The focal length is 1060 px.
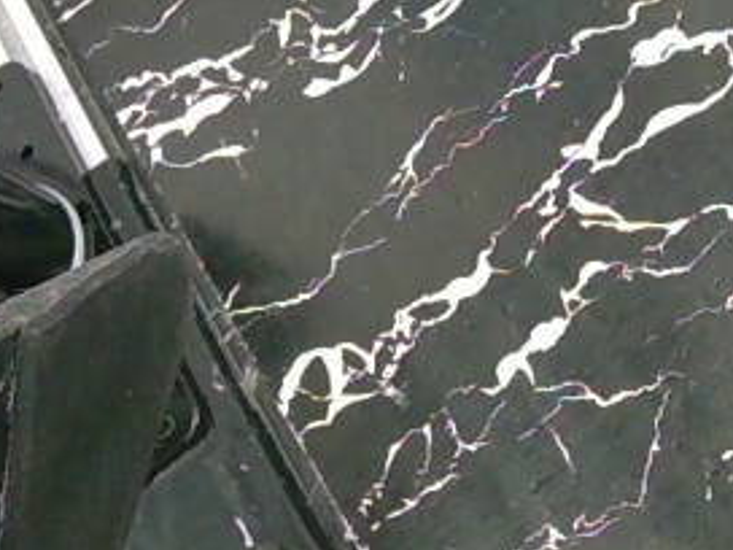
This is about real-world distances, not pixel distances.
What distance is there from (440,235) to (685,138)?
9.3cm

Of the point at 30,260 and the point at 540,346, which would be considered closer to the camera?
the point at 540,346

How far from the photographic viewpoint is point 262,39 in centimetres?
43.7

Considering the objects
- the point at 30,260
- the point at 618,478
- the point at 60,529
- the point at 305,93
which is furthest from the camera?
the point at 305,93

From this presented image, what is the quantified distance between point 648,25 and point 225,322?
0.619 ft

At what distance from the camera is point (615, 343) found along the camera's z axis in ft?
1.125

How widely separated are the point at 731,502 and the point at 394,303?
132mm

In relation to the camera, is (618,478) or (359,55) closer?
(618,478)

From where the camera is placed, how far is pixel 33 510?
111 millimetres

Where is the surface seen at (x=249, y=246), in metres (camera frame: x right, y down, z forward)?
(-0.042, -0.011, 0.411)

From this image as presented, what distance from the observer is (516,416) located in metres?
0.351

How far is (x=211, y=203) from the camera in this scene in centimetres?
42.3

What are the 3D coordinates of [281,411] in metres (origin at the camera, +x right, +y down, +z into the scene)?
(-0.028, 0.046, 0.386)

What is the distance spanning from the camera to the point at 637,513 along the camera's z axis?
12.87 inches

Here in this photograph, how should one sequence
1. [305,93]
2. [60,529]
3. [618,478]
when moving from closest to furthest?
[60,529]
[618,478]
[305,93]

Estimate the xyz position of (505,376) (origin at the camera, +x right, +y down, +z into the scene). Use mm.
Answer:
(47, 33, 356)

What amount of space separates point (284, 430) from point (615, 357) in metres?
0.119

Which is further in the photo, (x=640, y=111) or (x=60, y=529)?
(x=640, y=111)

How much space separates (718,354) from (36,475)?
260mm

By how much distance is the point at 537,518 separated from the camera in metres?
0.339

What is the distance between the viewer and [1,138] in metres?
0.471

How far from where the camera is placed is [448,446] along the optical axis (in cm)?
35.8
